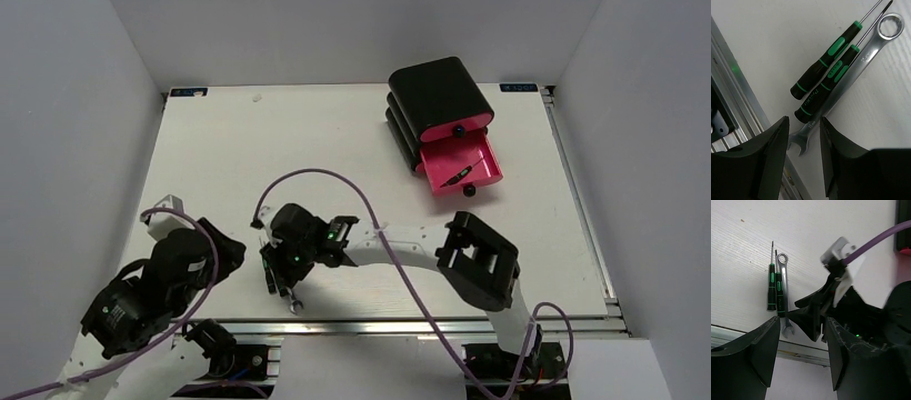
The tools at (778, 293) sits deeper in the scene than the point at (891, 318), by 0.197 m.
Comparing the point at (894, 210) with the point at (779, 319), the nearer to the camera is the point at (779, 319).
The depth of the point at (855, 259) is 0.192 m.
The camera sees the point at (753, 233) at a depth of 0.329 m.
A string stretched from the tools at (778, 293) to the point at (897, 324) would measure 0.253 m.
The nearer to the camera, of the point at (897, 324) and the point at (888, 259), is the point at (897, 324).
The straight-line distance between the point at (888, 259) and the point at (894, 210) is 0.164 m.
